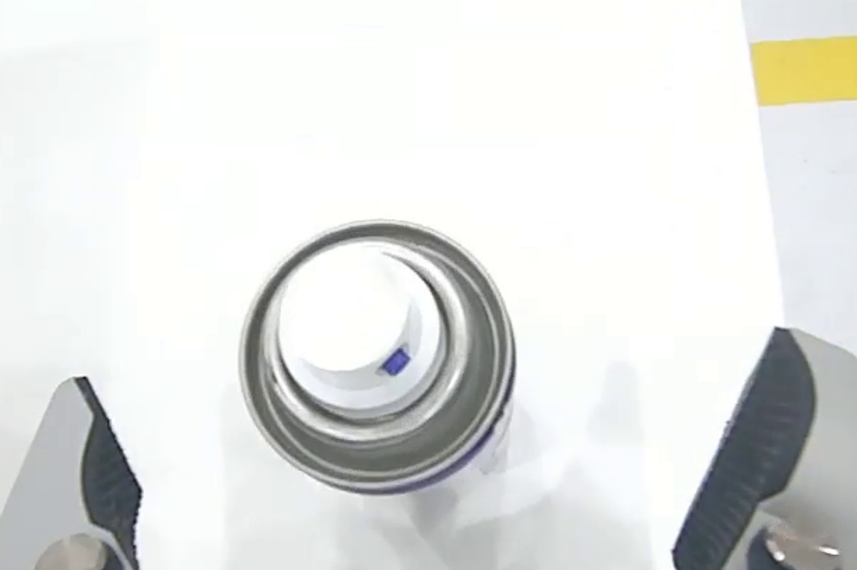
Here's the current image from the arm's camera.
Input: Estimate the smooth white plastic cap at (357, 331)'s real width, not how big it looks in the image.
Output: For the smooth white plastic cap at (357, 331), the width is 2.2cm.
